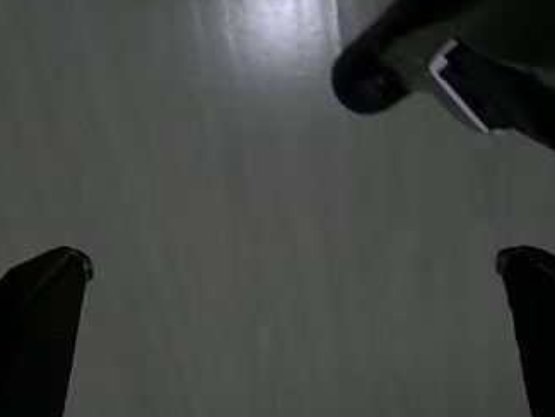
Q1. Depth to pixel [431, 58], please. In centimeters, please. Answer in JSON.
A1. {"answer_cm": 40.0}

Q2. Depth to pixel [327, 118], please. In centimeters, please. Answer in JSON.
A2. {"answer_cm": 61.2}

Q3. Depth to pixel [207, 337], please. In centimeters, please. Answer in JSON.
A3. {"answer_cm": 74.8}

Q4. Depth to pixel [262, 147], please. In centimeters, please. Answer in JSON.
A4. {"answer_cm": 63.4}

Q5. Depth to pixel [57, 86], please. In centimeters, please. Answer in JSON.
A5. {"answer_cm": 62.3}

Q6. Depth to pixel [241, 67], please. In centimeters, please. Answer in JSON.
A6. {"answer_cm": 60.3}

